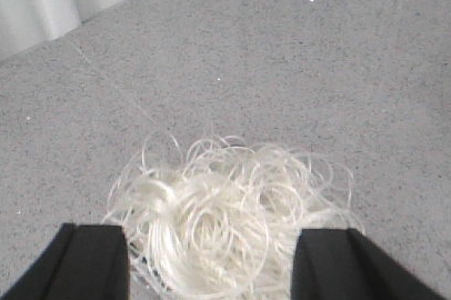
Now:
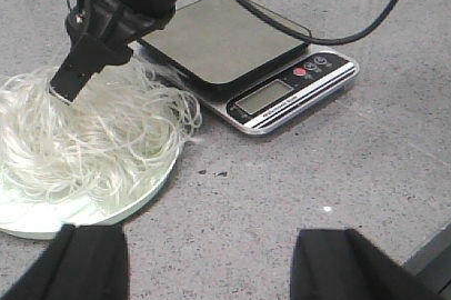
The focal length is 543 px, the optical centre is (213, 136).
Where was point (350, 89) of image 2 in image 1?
out of view
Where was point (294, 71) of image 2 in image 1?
hidden
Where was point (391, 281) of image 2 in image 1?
on the gripper
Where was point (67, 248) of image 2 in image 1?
on the gripper
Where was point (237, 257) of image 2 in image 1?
out of view
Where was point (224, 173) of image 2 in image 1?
out of view
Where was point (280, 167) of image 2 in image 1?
out of view
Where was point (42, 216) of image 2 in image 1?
out of view
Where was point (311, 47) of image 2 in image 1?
hidden
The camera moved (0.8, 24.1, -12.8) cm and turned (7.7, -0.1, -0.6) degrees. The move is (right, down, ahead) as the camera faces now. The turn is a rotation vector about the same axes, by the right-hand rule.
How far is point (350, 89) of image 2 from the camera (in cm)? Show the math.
Match in image 1: out of view, so can't triangulate
Depth ~ 52.4 cm
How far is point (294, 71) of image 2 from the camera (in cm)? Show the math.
Match in image 1: hidden, so can't triangulate
Depth ~ 51.1 cm
